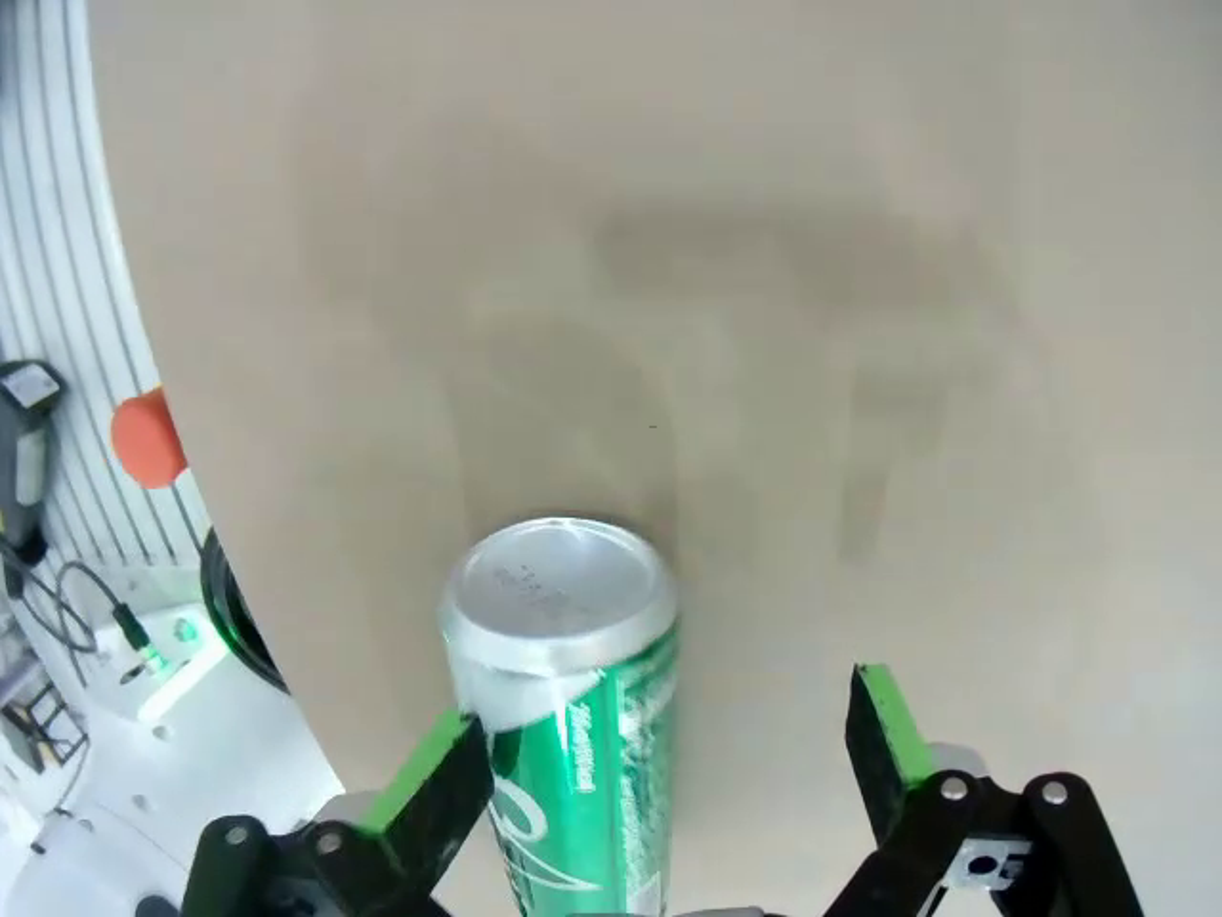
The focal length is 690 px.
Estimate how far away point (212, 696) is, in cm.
34.1
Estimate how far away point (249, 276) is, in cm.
15.5
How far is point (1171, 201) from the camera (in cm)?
10.7
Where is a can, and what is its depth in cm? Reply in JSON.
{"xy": [575, 690], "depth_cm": 13.2}
